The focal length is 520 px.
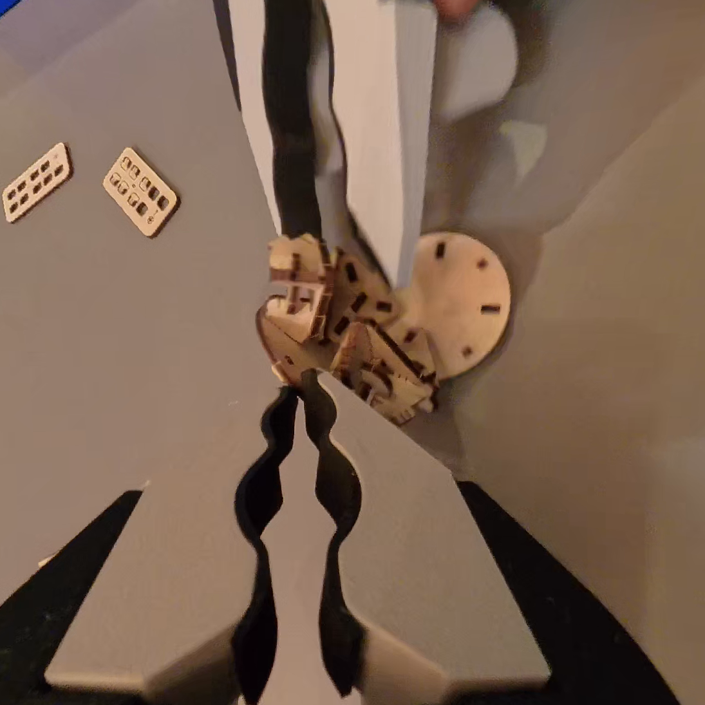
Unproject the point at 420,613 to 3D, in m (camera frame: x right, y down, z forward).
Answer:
(0.010, 0.037, 0.069)

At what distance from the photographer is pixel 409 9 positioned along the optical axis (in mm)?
133

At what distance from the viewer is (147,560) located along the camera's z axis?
7.4cm

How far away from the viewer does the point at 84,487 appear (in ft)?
0.781

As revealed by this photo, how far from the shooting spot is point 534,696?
5.9 centimetres

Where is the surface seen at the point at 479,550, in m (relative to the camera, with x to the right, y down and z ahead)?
(0.020, 0.032, 0.081)

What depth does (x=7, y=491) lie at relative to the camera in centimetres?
25.6

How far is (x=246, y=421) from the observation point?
11.3cm

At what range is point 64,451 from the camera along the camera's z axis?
0.816 feet

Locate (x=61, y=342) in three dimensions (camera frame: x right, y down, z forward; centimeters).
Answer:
(-15.7, -0.3, 27.1)

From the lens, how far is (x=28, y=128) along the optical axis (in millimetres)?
331

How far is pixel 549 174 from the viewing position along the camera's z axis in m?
0.202
